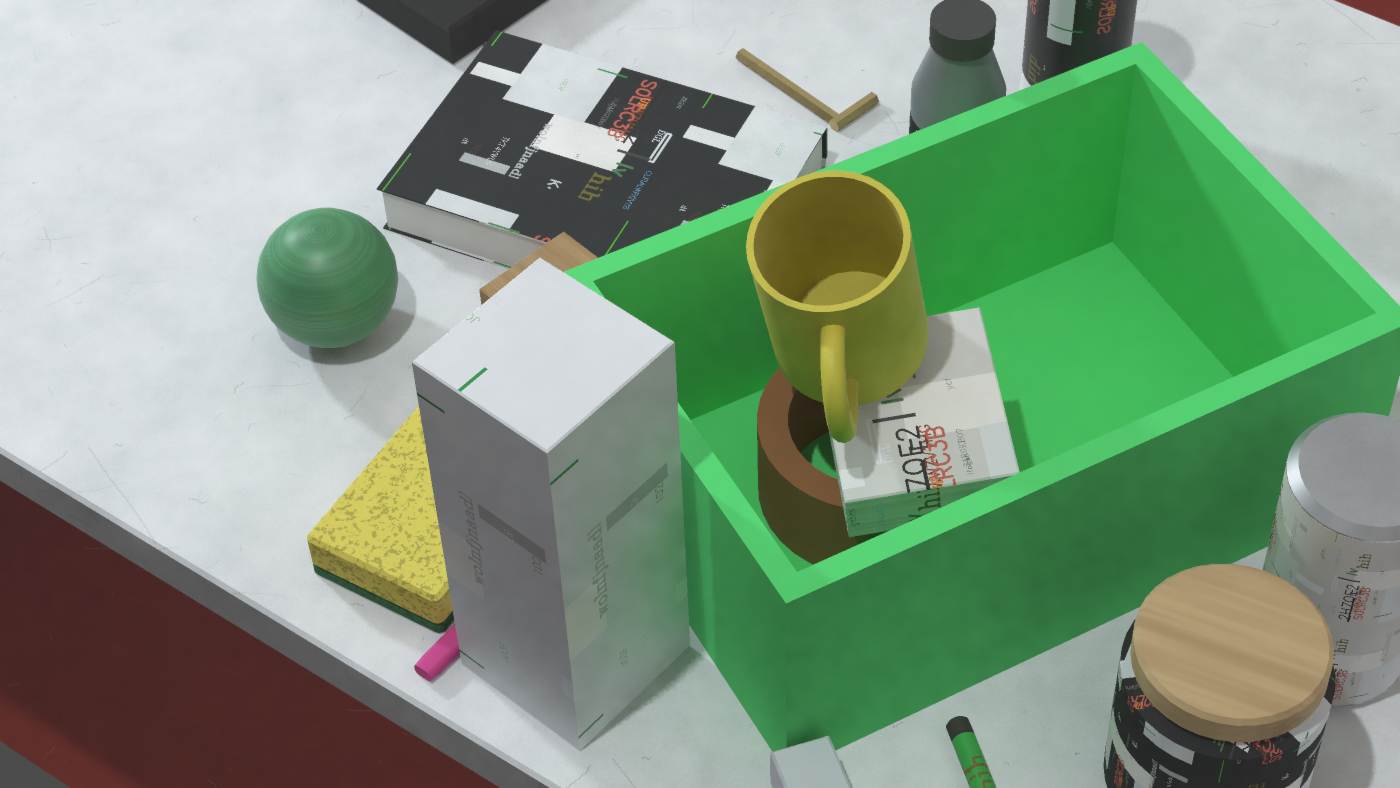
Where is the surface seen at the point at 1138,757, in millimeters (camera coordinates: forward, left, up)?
(1039, -173, -143)

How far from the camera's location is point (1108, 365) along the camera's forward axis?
124.2cm

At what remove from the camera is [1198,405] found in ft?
3.514

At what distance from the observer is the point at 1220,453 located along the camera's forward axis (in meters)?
1.095

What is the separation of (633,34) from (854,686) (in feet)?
1.522

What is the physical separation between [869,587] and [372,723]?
0.877 meters

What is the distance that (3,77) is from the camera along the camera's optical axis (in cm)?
140.0

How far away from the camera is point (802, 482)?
113.9 cm

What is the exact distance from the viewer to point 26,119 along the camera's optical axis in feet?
4.520

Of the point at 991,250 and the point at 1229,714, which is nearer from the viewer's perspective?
the point at 1229,714

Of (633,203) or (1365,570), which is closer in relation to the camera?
(1365,570)

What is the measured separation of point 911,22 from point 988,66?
20.7 centimetres

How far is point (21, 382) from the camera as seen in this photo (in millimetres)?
1257

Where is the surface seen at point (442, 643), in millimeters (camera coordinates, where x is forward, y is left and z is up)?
(1141, 112, -108)

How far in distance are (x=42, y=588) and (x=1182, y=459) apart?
42.96 inches

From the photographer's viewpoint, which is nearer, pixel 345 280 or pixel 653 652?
pixel 653 652

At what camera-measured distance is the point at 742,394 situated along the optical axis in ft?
4.044
